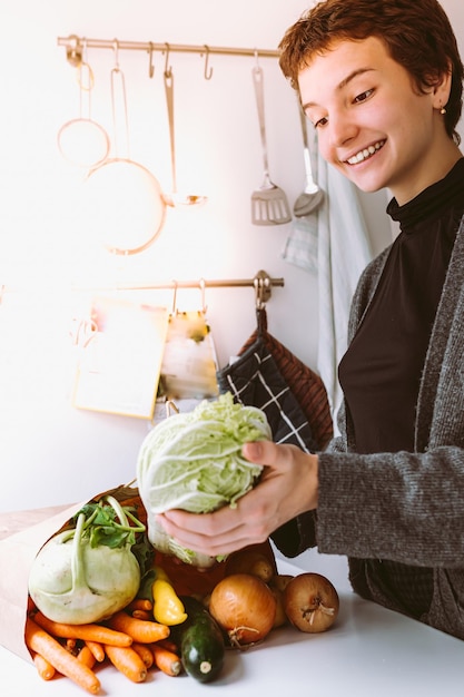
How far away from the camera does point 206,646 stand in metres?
0.85

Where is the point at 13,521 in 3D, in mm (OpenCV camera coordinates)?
(-528, 419, 1749)

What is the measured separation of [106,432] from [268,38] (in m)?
1.21

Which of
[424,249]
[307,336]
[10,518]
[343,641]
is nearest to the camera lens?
[343,641]

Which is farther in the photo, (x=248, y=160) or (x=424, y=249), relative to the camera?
(x=248, y=160)

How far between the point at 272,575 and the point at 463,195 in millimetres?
640

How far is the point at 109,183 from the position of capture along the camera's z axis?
188 cm

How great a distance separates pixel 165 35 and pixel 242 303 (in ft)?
2.50

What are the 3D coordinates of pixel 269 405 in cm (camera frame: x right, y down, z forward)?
(10, 16, 197)

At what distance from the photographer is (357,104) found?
1.06 m

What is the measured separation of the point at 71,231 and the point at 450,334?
1250 millimetres

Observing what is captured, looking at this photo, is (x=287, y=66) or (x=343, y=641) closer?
(x=343, y=641)

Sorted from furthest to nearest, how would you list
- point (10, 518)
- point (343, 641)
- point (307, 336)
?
1. point (307, 336)
2. point (10, 518)
3. point (343, 641)

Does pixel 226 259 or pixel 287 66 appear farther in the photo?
pixel 226 259

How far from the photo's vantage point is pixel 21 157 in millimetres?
1878

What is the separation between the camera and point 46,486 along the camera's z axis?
191cm

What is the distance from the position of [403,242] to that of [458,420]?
0.39 meters

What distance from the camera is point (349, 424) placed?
1.20 m

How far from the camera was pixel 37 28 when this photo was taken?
73.9 inches

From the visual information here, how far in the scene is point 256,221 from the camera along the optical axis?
2.02 m

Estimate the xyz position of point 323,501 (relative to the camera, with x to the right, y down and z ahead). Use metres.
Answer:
(0.10, 0.17, 0.80)

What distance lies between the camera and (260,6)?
206 cm

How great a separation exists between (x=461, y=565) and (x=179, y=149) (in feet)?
4.86
